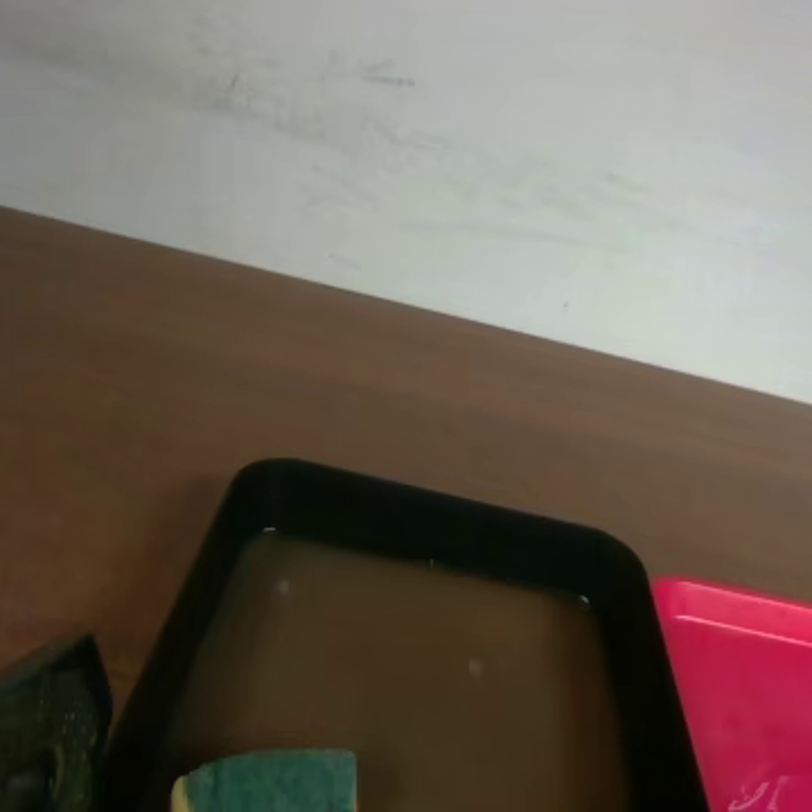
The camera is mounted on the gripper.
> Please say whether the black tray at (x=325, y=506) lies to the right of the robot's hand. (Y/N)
N
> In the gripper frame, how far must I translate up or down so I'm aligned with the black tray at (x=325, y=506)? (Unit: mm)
down 118 millimetres
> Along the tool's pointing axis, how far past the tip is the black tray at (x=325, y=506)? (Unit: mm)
213 millimetres
